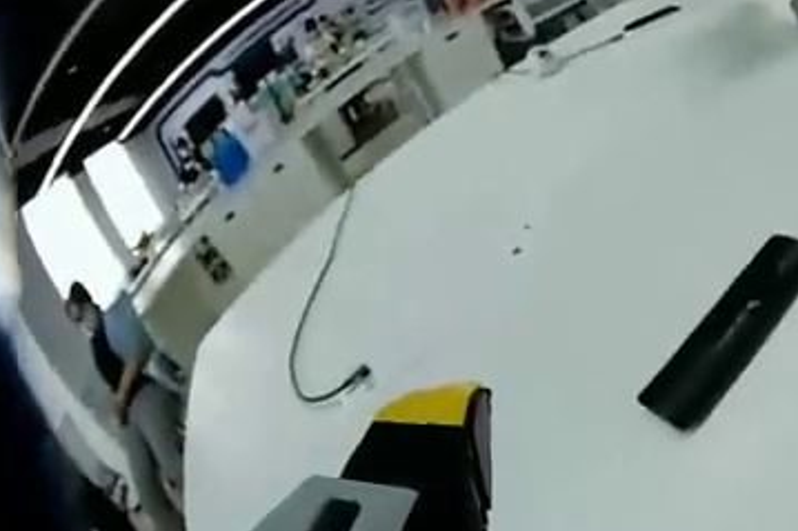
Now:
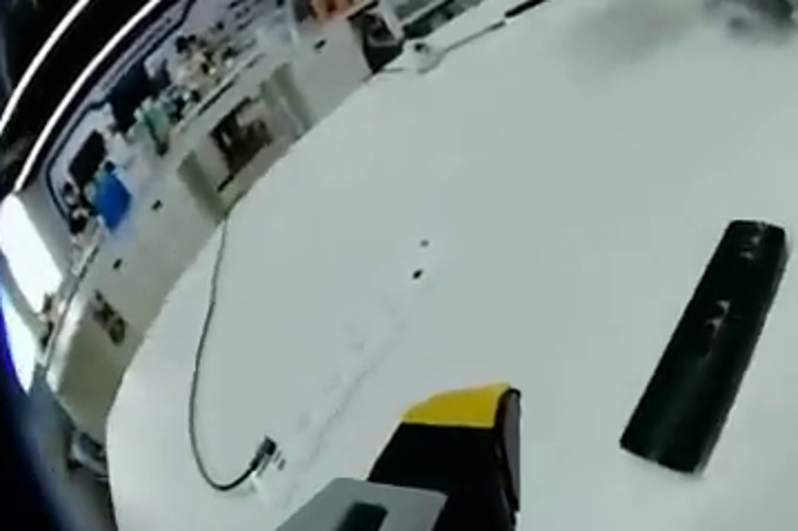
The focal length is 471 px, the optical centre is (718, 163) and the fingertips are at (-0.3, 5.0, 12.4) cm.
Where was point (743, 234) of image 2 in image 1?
[779, 247]
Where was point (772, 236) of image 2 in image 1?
out of view
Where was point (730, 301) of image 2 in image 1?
[755, 301]
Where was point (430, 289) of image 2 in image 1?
[524, 266]
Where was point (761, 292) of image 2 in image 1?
[783, 295]
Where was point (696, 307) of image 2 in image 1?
[724, 304]
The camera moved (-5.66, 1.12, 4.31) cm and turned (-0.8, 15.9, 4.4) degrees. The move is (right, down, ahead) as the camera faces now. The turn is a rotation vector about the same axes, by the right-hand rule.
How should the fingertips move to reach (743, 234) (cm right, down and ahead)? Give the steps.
Same point in image 1: (779, 247)
Lens distortion: small
Corrected for the turn = (779, 247) rotated by (0.8, -15.9, -4.4) degrees = (654, 240)
Shift in x = 654 − 743 = -89 px
Pixels from centre = 654 − 718 = -64 px
Depth = (focal length × move right − pixels from centre × move ahead) / shift = (471 × (-5.66) − (-64) × 4.31) / (-89) = (-2665.86 − (-275.84)) / (-89) = -2390.02 / (-89) = 26.9 cm
Right of the camera = (x − centre x) × depth / focal length = (743 − 718) × 26.9 / 471 = 1.4 cm
Down from the camera = (y − centre y) × depth / focal length = (234 − 163) × 26.9 / 471 = 4.1 cm
Offset = (right, down, depth) − fingertips = (1.4, 4.1, 26.9) − (-0.3, 5.0, 12.4) = (1.7, -0.9, 14.5) cm
If I closed now, would that point be between the fingertips? no
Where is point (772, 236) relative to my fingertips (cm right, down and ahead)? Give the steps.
Same point in image 1: out of view, so can't triangulate
Depth ≈ 26.9 cm
Right of the camera = (x − centre x) × depth / focal length = (772 − 718) × 26.9 / 471 = 3.1 cm
Down from the camera = (y − centre y) × depth / focal length = (236 − 163) × 26.9 / 471 = 4.2 cm
Offset = (right, down, depth) − fingertips = (3.1, 4.2, 26.9) − (-0.3, 5.0, 12.4) = (3.4, -0.8, 14.5) cm
If I closed now, would that point be between the fingertips? no
